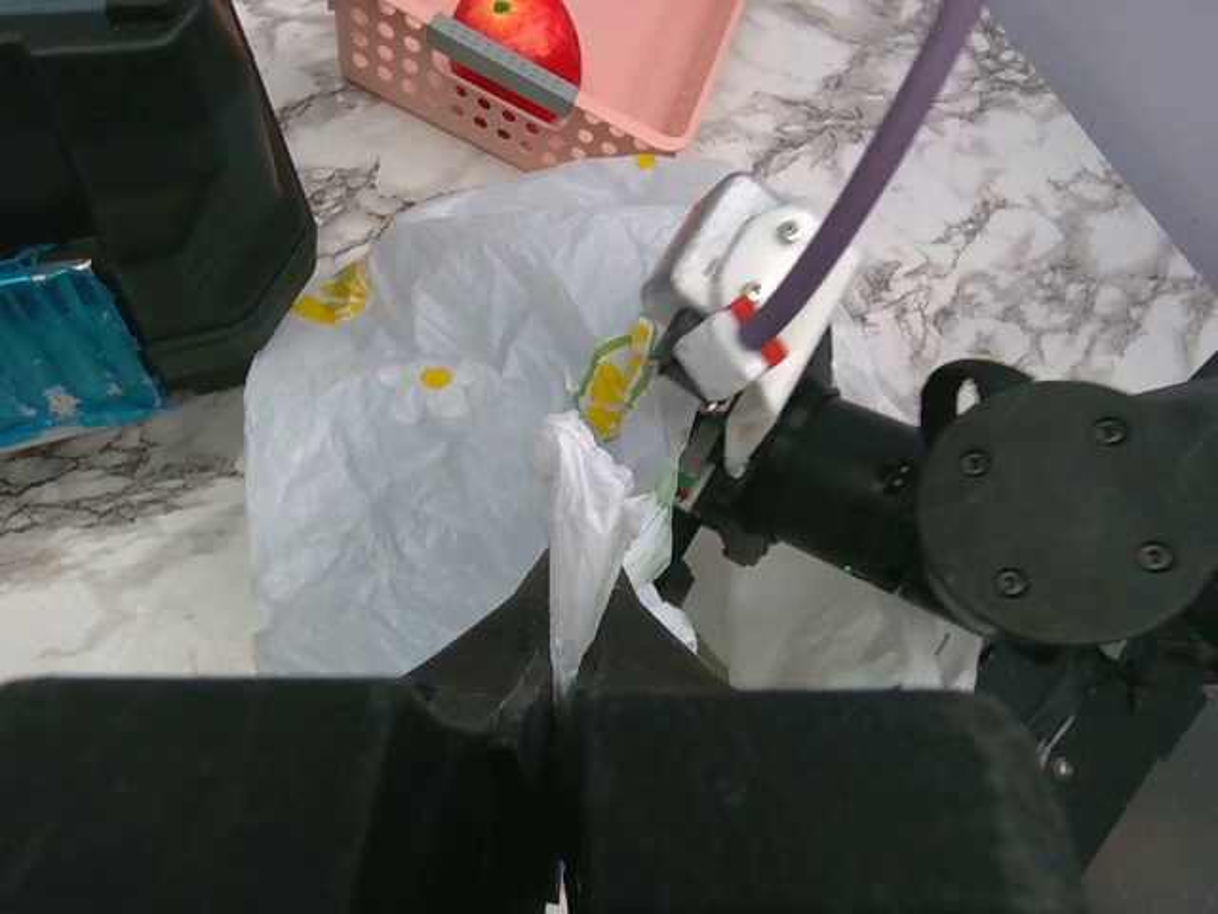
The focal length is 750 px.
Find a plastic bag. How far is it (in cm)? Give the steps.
Position in the image: (400, 398)
Edge pixels: (248, 417), (691, 417)
Size in pixels = 691 - 248 = 443 px
Real size ≈ 15.2 cm
Distance = focal length × real size / size in pixels = 750 × 15.2 / 443 = 25.7 cm
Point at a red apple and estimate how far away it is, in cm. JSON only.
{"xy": [543, 37], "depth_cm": 40.0}
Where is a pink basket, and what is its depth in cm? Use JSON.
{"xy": [653, 52], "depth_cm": 52.3}
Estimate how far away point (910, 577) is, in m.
0.23
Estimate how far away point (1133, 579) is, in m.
0.15
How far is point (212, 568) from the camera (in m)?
0.34
